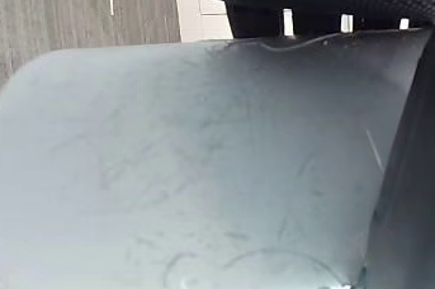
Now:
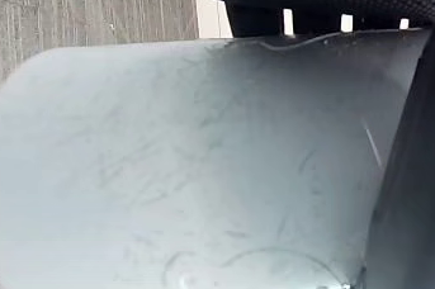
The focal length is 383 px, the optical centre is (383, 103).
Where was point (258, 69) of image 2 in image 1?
moved
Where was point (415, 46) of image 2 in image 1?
on the gripper
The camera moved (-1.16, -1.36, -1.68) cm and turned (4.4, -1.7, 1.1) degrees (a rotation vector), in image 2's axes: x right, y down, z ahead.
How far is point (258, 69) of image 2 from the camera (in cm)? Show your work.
In image 1: it moved, so can't triangulate
Depth ≈ 9.4 cm
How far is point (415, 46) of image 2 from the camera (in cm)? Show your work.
In image 1: it moves with the camera, so can't triangulate
Depth ≈ 9.6 cm
